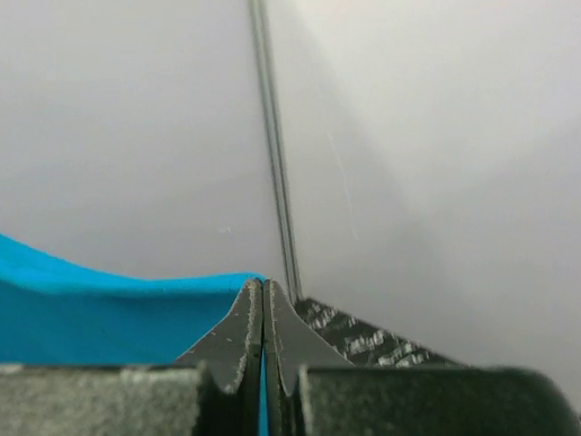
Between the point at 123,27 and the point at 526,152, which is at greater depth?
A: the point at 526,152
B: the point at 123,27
B: the point at 123,27
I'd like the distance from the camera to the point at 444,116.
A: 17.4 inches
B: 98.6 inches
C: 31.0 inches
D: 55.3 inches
C: 31.0 inches
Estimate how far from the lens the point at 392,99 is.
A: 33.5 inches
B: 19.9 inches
A: 33.5 inches
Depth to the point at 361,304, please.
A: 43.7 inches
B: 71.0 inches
A: 43.7 inches
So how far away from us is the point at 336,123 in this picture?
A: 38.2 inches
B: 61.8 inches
A: 38.2 inches
